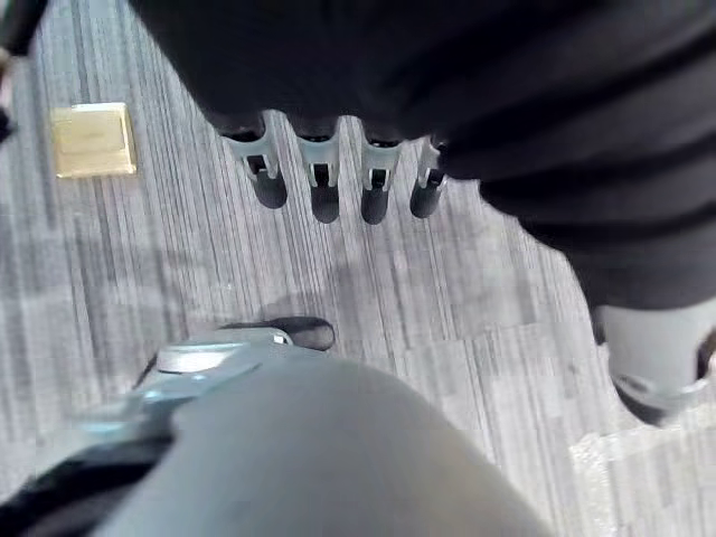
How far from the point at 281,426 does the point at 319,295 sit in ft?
1.398

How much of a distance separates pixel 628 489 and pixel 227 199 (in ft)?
2.964

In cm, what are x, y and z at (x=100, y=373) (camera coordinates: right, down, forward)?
(-38.4, 12.0, 50.7)

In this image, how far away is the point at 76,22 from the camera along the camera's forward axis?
501 millimetres

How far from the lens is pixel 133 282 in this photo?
0.515m

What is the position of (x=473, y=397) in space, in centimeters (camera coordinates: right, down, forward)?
(18.8, 18.8, 61.1)

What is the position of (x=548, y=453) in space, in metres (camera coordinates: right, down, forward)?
(0.333, 0.298, 0.639)

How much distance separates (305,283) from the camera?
0.560m

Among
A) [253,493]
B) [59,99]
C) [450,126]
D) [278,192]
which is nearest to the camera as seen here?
[450,126]

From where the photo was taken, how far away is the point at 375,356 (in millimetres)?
580

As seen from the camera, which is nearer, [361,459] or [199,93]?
[199,93]

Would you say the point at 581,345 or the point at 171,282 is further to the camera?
the point at 581,345

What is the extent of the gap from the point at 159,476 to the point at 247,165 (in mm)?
130

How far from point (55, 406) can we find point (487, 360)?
668 millimetres

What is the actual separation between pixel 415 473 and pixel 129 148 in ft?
1.956

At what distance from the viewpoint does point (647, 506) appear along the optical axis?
685 mm

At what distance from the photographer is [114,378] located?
51.0 cm

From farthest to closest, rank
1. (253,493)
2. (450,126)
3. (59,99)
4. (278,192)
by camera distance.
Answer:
(59,99) > (278,192) > (253,493) > (450,126)

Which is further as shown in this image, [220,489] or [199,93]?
[220,489]

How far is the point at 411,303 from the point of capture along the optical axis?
0.595 metres

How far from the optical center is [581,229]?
65mm

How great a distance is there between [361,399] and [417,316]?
445mm

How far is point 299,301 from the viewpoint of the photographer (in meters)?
0.557
